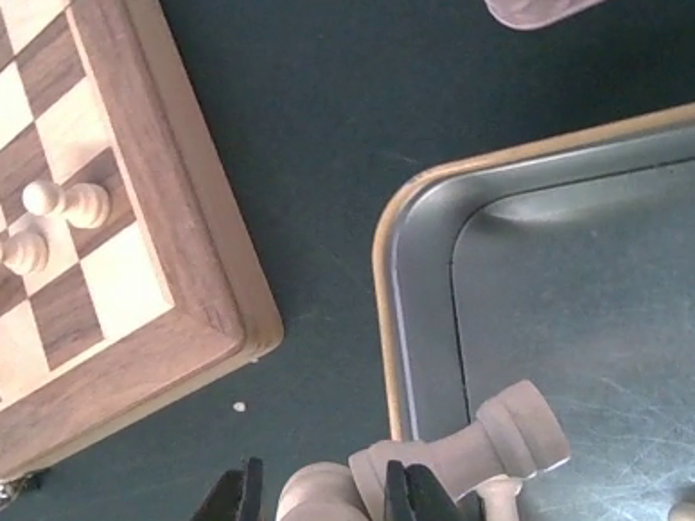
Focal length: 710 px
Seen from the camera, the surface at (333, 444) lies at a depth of 22.2 centimetres.
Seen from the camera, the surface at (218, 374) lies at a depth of 23.4 centimetres.
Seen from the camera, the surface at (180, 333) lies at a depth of 22.1 centimetres.
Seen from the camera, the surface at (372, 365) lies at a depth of 21.8 centimetres.
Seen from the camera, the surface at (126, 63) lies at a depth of 23.6 centimetres.
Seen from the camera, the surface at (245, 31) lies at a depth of 24.5 centimetres.
